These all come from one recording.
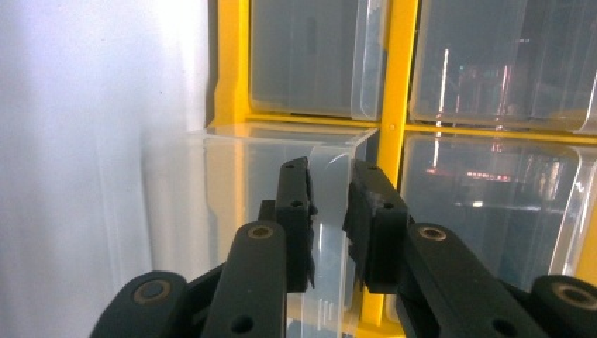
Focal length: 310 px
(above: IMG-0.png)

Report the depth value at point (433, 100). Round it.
0.16 meters

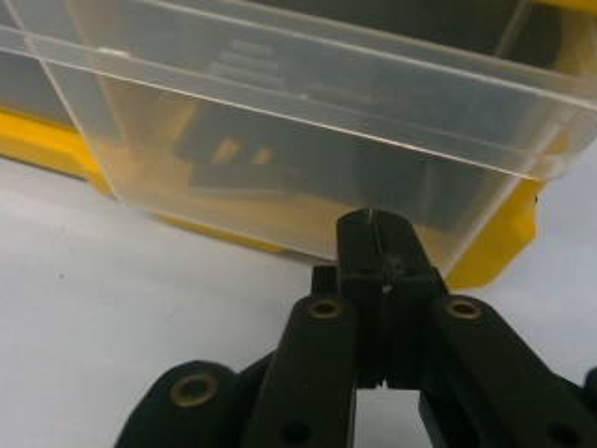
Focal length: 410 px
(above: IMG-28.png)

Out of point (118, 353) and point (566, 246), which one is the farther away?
Point (566, 246)

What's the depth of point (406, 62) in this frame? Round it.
0.06 meters

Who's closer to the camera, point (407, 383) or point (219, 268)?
Point (407, 383)

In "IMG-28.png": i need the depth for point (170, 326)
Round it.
0.14 meters

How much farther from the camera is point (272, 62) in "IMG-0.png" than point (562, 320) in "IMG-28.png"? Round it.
0.03 meters

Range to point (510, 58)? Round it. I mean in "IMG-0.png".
0.14 meters

